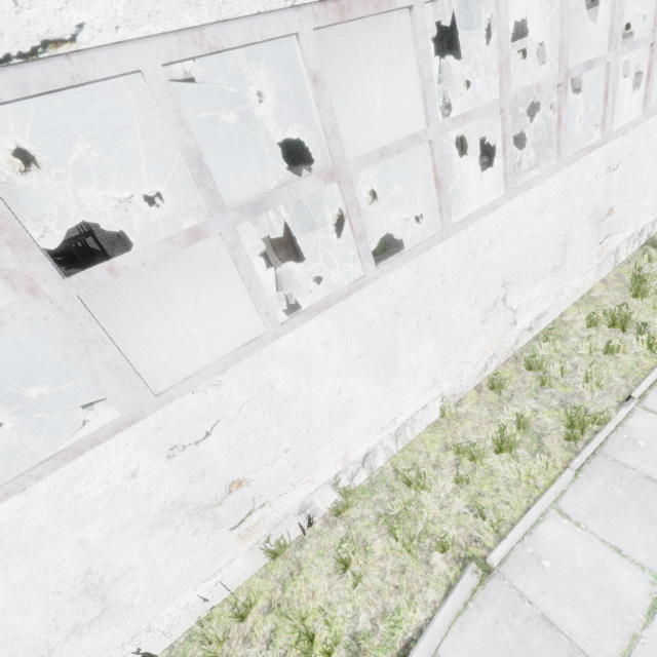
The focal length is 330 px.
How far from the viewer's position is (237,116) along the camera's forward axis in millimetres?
18641

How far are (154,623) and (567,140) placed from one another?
62.3 feet

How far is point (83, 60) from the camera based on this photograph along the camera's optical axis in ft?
6.95

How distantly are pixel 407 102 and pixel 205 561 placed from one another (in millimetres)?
36612

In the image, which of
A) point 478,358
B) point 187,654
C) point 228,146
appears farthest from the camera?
point 228,146

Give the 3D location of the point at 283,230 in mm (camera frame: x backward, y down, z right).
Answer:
(-9852, -2940, -1339)

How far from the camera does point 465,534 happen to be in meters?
3.80

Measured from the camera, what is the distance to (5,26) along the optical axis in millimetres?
1895

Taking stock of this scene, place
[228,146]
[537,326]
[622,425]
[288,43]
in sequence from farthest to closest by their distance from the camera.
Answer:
[228,146] → [288,43] → [537,326] → [622,425]

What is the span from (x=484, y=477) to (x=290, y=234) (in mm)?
7708

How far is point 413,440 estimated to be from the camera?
507 centimetres

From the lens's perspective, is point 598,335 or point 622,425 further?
point 598,335

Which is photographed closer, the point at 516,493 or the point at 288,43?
the point at 516,493

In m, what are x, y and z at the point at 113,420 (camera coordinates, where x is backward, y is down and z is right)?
(-2.88, 0.80, -1.88)

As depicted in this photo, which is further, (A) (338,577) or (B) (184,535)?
(A) (338,577)

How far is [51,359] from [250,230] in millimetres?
6117

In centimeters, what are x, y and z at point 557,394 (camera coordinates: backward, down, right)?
(-495, 100, 346)

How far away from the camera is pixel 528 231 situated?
510cm

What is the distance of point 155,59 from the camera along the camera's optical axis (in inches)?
90.5

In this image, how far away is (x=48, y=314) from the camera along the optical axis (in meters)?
2.40

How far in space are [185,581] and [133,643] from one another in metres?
0.77

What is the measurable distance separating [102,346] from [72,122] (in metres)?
11.6

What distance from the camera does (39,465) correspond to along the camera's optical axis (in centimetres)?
265
